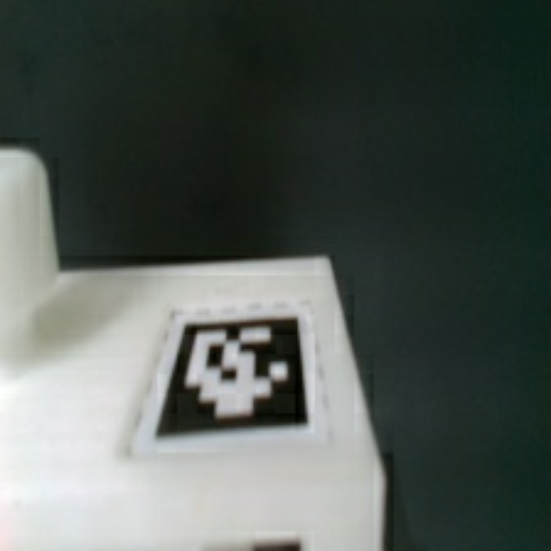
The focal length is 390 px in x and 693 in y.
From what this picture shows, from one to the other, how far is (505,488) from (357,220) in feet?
0.318

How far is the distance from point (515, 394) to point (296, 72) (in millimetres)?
112

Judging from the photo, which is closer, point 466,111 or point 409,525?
point 466,111

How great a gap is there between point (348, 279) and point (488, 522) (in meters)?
0.094

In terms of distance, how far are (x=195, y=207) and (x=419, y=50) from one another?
0.078m

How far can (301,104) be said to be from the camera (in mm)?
125

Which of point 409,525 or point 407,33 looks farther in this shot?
point 409,525

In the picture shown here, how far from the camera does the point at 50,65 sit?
0.391 feet

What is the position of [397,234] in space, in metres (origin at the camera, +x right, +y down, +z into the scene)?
(0.041, -0.007, 0.136)

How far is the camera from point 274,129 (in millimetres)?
126

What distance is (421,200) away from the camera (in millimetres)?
134

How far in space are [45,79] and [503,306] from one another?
0.162 m

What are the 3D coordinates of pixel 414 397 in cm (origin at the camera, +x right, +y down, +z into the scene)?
(5.3, 2.8, 15.2)

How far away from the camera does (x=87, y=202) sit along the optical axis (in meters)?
0.129

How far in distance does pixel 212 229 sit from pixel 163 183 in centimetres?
1.8

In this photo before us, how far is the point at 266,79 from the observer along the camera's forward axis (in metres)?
0.122

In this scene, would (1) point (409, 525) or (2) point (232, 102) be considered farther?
(1) point (409, 525)

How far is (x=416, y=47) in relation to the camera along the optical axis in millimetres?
122

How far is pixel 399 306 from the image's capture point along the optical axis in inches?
5.62

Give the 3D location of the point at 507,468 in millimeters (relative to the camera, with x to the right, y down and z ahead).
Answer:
(95, 46, 162)

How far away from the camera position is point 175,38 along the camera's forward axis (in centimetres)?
11.9
